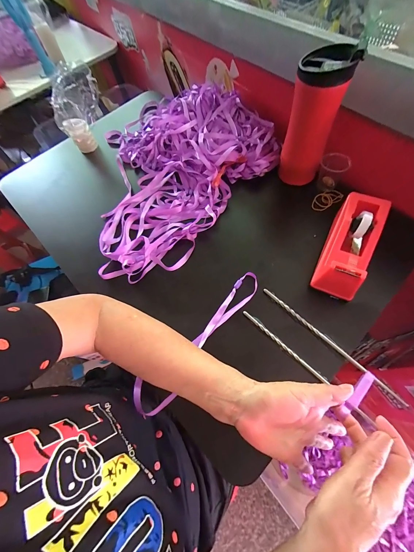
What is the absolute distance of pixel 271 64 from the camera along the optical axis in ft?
2.645

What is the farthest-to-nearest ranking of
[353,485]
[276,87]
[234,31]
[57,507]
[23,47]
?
[23,47] > [234,31] > [276,87] > [353,485] > [57,507]

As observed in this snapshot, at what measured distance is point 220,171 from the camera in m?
0.463

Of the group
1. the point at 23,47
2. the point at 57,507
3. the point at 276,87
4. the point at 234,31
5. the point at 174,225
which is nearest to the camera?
the point at 57,507

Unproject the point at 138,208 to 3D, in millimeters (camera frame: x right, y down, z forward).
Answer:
(-140, -139, 477)

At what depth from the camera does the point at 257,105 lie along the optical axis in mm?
556

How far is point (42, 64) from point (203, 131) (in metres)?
1.028

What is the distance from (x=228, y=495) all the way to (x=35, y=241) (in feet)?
5.389

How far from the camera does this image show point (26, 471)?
0.561 ft

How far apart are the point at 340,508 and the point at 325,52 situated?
0.544 m

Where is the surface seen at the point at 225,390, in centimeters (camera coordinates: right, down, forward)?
(2.0, 12.9, 26.0)

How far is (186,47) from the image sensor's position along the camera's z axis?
0.738 metres

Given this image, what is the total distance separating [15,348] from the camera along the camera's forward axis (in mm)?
210

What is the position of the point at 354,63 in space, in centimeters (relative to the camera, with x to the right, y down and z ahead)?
(18.9, -27.2, 29.7)

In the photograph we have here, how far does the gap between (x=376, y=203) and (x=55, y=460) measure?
48.8 cm

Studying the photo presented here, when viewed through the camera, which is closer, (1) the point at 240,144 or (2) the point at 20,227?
(1) the point at 240,144

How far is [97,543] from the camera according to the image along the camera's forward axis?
0.176m

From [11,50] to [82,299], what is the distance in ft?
4.767

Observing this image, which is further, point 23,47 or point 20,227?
point 20,227

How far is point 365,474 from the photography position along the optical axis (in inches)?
8.35

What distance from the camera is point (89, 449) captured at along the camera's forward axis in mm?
223

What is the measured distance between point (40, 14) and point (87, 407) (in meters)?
1.594

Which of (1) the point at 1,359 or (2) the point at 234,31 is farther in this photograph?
(2) the point at 234,31
